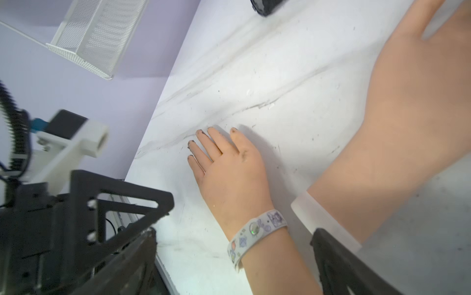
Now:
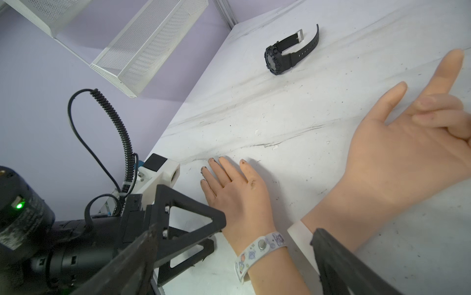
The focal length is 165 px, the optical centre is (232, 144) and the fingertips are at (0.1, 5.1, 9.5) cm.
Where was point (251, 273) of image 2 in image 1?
[244, 262]
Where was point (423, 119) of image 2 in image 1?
out of view
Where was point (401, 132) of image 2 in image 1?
[450, 44]
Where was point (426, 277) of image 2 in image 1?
out of view
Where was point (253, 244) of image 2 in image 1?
[243, 229]
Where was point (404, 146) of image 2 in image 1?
[456, 65]
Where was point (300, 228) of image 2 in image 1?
[307, 201]
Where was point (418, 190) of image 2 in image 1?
out of view
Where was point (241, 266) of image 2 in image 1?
[232, 255]
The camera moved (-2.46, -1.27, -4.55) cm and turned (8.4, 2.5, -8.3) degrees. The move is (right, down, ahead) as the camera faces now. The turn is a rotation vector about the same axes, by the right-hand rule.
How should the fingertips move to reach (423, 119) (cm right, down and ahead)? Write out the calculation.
In image 1: out of view, so can't triangulate
Estimated depth ≈ 15.6 cm
Right of the camera ≈ 18.1 cm
Down from the camera ≈ -2.2 cm
Offset = (right, down, depth) − fingertips = (18.1, -2.2, 15.6) − (0.1, 5.1, 9.5) = (18.0, -7.3, 6.1) cm
Would the fingertips close on that exact spot? no
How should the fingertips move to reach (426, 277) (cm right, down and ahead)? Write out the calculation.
In image 1: out of view, so can't triangulate
Estimated depth ≈ 13.6 cm
Right of the camera ≈ 16.0 cm
Down from the camera ≈ 10.2 cm
Offset = (right, down, depth) − fingertips = (16.0, 10.2, 13.6) − (0.1, 5.1, 9.5) = (15.9, 5.1, 4.1) cm
Would the fingertips close on that exact spot? no
